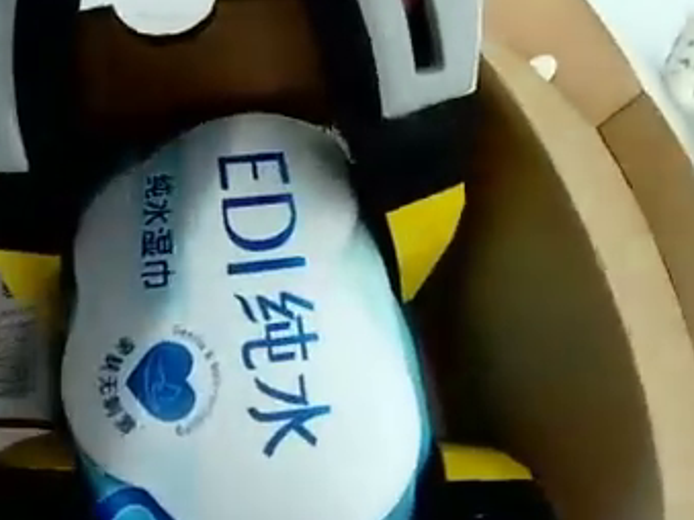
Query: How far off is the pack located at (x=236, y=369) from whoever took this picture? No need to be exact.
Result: 8 centimetres
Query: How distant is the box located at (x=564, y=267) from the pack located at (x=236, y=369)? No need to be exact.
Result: 7 centimetres
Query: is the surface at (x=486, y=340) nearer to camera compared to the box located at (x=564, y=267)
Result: No
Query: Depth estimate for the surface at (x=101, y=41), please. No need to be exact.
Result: 9 centimetres
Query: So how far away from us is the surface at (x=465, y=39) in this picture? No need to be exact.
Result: 8 centimetres
